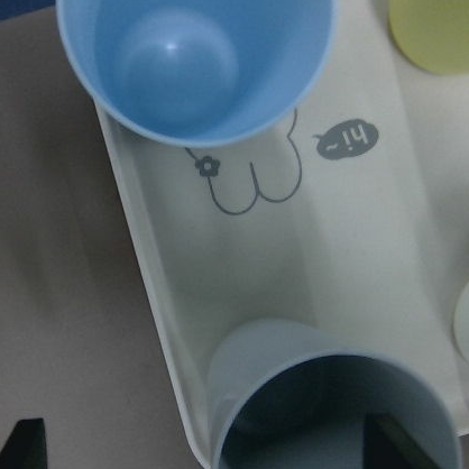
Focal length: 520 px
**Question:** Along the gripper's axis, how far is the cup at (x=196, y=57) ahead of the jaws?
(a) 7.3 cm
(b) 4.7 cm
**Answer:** (a) 7.3 cm

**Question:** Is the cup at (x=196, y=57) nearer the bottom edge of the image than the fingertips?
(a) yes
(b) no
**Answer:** (b) no

